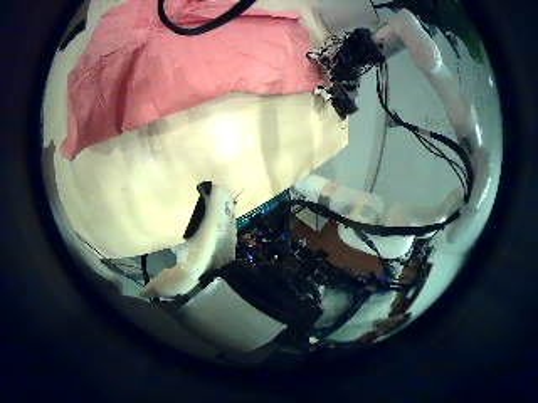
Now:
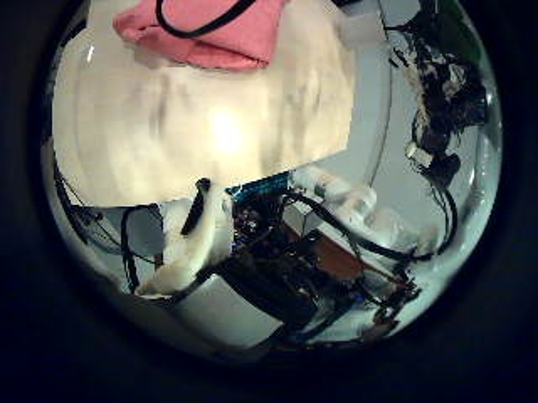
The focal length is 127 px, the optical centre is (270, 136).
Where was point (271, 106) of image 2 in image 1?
[255, 133]
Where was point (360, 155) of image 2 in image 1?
[363, 142]
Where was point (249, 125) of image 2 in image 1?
[234, 161]
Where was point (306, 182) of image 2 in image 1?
[310, 193]
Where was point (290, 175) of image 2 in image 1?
[292, 188]
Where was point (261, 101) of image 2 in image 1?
[241, 131]
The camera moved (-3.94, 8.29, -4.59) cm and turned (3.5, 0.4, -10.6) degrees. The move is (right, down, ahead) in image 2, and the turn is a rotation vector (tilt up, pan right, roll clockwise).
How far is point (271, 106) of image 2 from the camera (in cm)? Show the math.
Same point in image 1: (255, 133)
Lens distortion: small
Without the rotation = (255, 133) rotated by (-3.5, -0.4, 10.6) degrees = (254, 138)
Shift in y = 138 - 106 = 32 px
Pixels from centre = 138 - 136 = 2 px
Depth = (focal length * move down - pixels from centre * move ahead) / shift = (127 * 8.29 - 2 * (-4.59)) / 32 = (1052.83 - (-9.18)) / 32 = 1062.01 / 32 = 33.2 cm
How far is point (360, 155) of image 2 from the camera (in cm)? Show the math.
Same point in image 1: (363, 142)
Lens distortion: too large to triangulate
Estimated depth: about 98.1 cm
